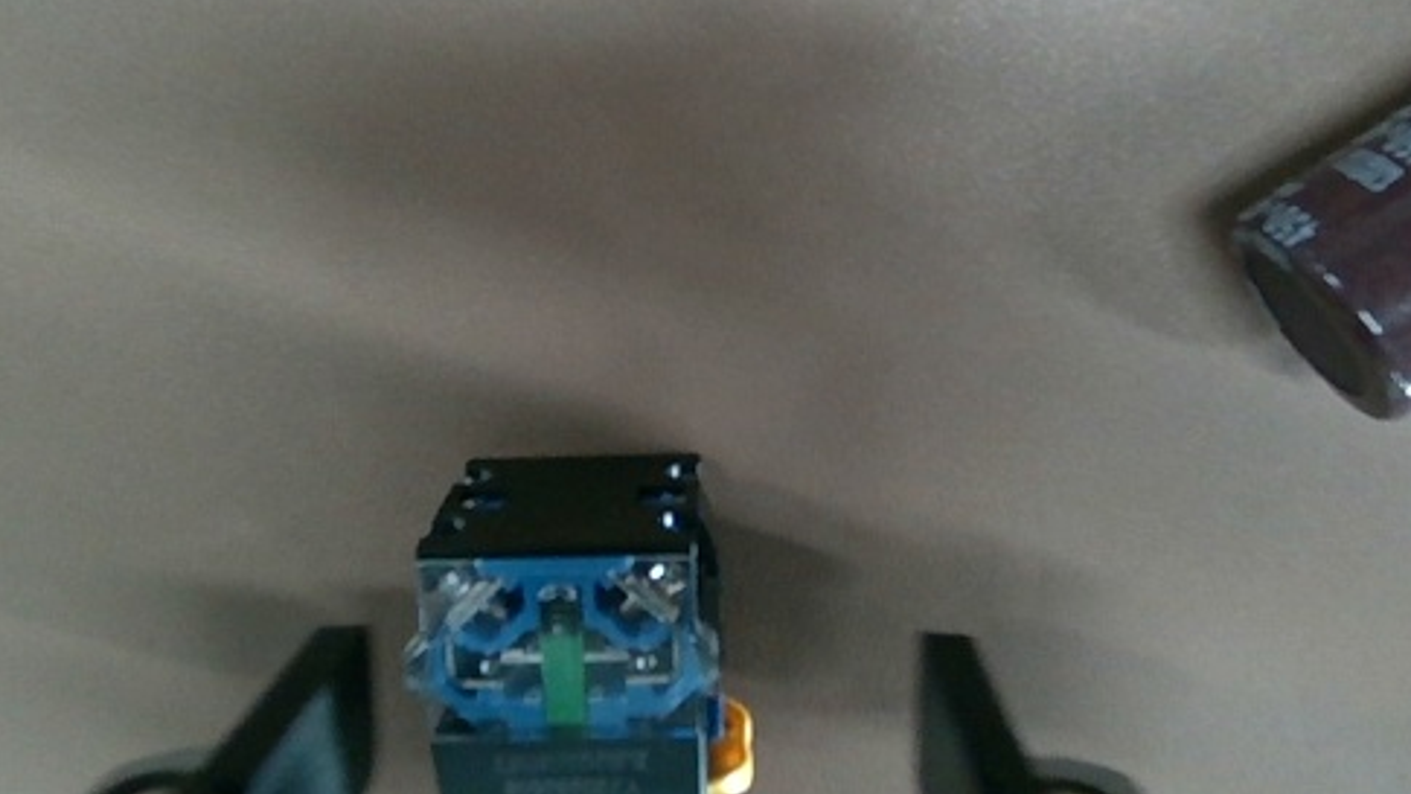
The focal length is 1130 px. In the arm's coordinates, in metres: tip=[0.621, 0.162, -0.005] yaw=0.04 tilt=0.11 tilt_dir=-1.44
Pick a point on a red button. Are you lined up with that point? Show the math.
Red button: at (568, 682)
Going straight down, the gripper lands at: (654, 676)
Error right in the image ≈ -0.008 m
Error up in the image ≈ 0.020 m
Image right, in the arm's axes = (cos(yaw), sin(yaw)) = (cos(0.04), sin(0.04)) = (0.999, 0.040)
Image up, in the arm's axes = (-sin(yaw), cos(yaw)) = (-0.040, 0.999)
Move = error right × image right + error up × image up = -0.008 × (0.999, 0.040) + 0.020 × (-0.040, 0.999) = (-0.009, 0.020) m
Goal = tip + move = (0.621, 0.162) + (-0.009, 0.020) = (0.612, 0.182) m
Distance to move = √((-0.009)² + 0.020²) = 0.022 m
Lined up (within 0.02 m)? 0.022 ≥ 0.02, so no
